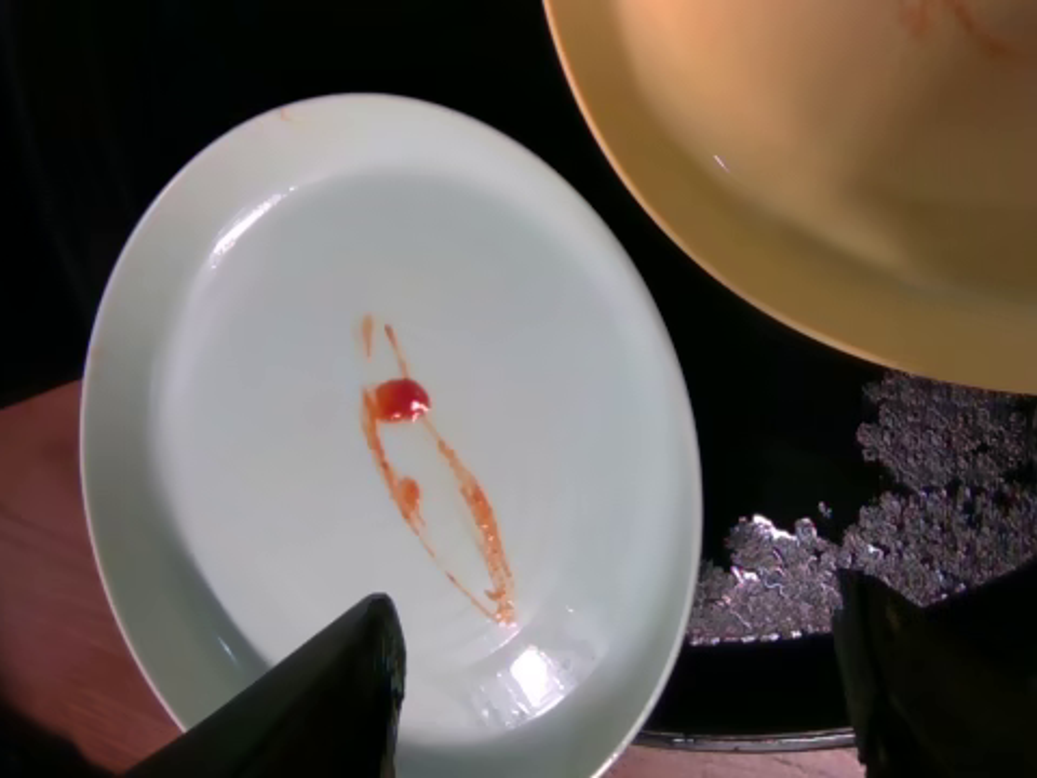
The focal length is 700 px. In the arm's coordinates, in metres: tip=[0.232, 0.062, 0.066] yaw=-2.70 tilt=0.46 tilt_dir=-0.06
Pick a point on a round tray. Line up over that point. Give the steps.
Round tray: at (761, 441)
Where the gripper would land: (705, 513)
Offset right in the image ≈ 0.005 m
Offset up in the image ≈ 0.008 m
Image right, in the arm's axes = (cos(yaw), sin(yaw)) = (cos(-2.70), sin(-2.70)) = (-0.904, -0.427)
Image up, in the arm's axes = (-sin(yaw), cos(yaw)) = (0.427, -0.904)
Move = offset right × image right + offset up × image up = 0.005 × (-0.904, -0.427) + 0.008 × (0.427, -0.904) = (-0.001, -0.009) m
New position = tip + move = (0.232, 0.062) + (-0.001, -0.009) = (0.231, 0.053) m
Distance to move = √((-0.001)² + (-0.009)²) = 0.009 m
Lined up already (within 0.02 m)? 0.009 < 0.02, so yes
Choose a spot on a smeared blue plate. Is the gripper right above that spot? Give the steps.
Smeared blue plate: at (353, 390)
Where the gripper would land: (705, 513)
Offset right in the image ≈ -0.101 m
Offset up in the image ≈ 0.013 m
Image right, in the arm's axes = (cos(yaw), sin(yaw)) = (cos(-2.70), sin(-2.70)) = (-0.904, -0.427)
Image up, in the arm's axes = (-sin(yaw), cos(yaw)) = (0.427, -0.904)
Move = offset right × image right + offset up × image up = -0.101 × (-0.904, -0.427) + 0.013 × (0.427, -0.904) = (0.097, 0.031) m
New position = tip + move = (0.232, 0.062) + (0.097, 0.031) = (0.329, 0.093) m
Distance to move = √(0.097² + 0.031²) = 0.102 m
Lined up (within 0.02 m)? 0.102 ≥ 0.02, so no
